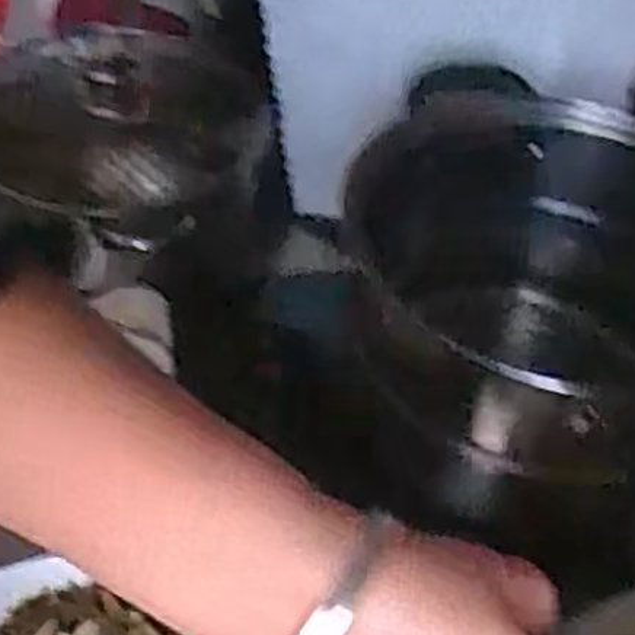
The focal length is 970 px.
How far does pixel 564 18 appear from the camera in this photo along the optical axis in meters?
0.742

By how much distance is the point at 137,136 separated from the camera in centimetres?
79.4

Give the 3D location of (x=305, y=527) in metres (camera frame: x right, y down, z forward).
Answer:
(-0.004, 0.064, 0.292)

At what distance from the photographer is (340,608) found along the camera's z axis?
0.286 metres

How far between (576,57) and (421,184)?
20.6 centimetres

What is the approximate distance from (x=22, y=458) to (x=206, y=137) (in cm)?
50.6

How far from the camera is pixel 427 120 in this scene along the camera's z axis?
0.645 m

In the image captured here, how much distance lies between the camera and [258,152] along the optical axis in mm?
749

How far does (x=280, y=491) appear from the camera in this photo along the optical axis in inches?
11.82

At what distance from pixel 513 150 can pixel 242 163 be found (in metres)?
0.212

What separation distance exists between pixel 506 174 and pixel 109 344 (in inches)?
16.40

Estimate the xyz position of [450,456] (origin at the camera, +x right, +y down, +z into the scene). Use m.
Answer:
(0.074, 0.078, 0.542)

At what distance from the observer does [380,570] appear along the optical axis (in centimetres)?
28.7

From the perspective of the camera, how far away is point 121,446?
299 mm

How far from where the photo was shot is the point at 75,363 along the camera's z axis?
11.96 inches

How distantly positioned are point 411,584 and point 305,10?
561 mm

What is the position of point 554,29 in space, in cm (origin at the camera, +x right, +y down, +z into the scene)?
(18.1, -21.9, 74.9)
